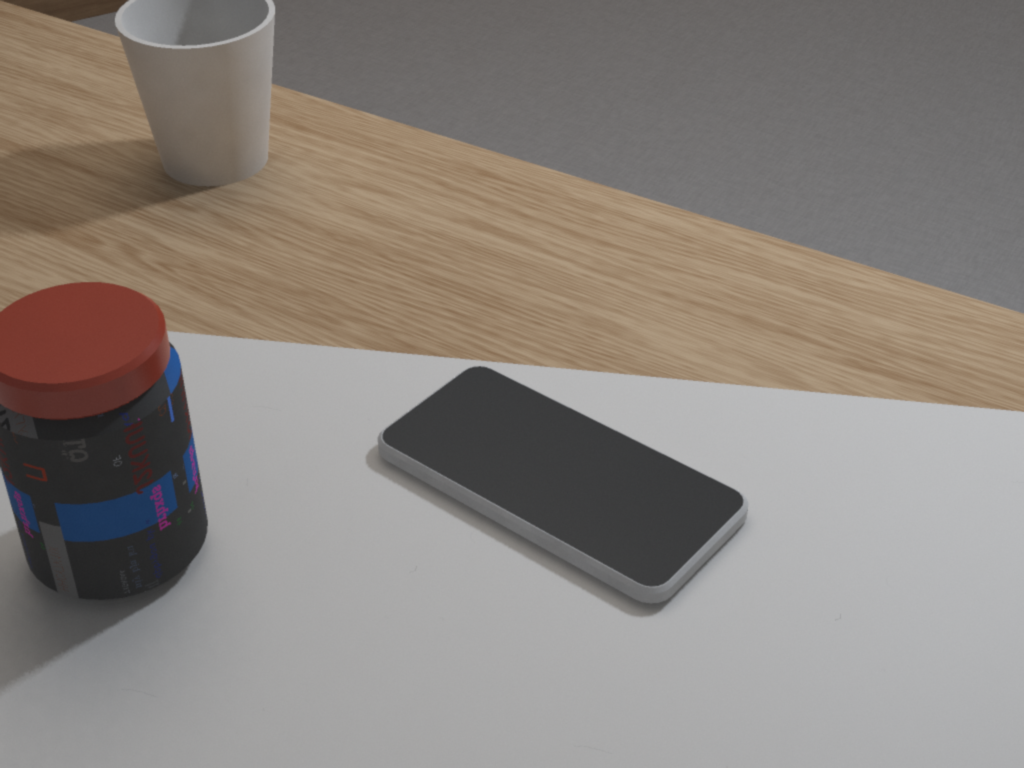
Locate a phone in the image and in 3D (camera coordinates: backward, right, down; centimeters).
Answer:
[566,482], at (-58.3, 2.1, 3.8)

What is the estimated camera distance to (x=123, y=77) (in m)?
0.87

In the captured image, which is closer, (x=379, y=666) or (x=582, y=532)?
(x=379, y=666)

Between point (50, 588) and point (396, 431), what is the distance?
0.481 ft

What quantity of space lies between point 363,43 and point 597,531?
229.1 centimetres

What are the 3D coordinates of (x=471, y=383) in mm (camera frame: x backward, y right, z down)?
(-631, -17, 0)

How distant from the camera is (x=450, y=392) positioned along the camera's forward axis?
627 mm

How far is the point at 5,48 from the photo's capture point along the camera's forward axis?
2.956 ft

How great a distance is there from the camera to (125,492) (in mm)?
511

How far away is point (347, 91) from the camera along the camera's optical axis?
258.3cm

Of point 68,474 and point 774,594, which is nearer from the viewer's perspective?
point 68,474

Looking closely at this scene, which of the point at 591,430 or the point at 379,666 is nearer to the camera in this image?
the point at 379,666

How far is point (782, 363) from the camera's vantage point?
25.86 inches

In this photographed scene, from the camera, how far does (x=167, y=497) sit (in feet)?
1.73

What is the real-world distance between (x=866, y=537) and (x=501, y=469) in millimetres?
142

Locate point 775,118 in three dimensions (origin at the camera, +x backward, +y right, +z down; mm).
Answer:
(-2506, 439, -442)

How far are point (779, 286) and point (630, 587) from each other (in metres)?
0.22

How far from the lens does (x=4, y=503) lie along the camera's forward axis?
586 millimetres
